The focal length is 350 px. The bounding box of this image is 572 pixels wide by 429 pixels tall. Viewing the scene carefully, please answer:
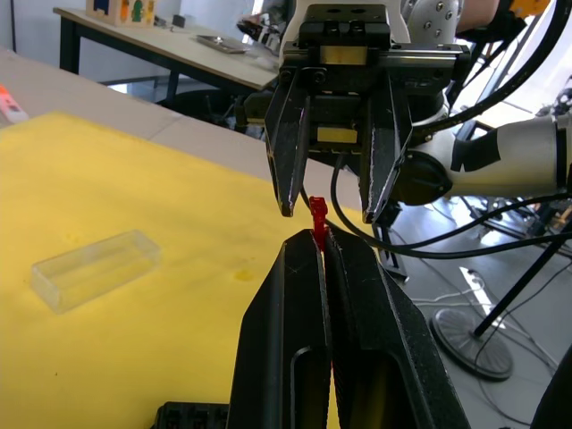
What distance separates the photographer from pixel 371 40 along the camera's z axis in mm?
143

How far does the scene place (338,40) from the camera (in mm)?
145

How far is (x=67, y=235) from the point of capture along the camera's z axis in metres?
0.334

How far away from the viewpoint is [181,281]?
32.8cm

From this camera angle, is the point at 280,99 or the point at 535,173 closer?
the point at 280,99

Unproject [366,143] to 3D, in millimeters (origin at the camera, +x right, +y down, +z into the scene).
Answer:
(30, -25, 126)

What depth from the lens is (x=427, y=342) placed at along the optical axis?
60 mm

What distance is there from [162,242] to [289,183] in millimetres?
277

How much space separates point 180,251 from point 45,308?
0.128 metres

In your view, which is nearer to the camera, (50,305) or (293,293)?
(293,293)

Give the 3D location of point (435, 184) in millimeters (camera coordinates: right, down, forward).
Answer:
(135, -25, 312)

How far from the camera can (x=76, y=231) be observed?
1.124 feet

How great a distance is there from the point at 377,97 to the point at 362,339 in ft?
0.352

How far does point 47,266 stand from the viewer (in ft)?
0.946

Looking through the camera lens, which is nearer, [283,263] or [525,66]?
[283,263]

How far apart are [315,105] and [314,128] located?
13 mm

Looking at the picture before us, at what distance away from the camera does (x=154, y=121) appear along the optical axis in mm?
674

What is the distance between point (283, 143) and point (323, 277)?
0.073 metres

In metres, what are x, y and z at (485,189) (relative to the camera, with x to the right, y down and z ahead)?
(0.178, -0.021, 0.306)

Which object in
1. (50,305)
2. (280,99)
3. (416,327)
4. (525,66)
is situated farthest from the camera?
(50,305)

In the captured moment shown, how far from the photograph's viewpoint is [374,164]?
118mm

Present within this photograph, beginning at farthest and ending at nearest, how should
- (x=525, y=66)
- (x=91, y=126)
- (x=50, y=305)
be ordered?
(x=91, y=126) > (x=50, y=305) > (x=525, y=66)

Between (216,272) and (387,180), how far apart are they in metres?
0.267
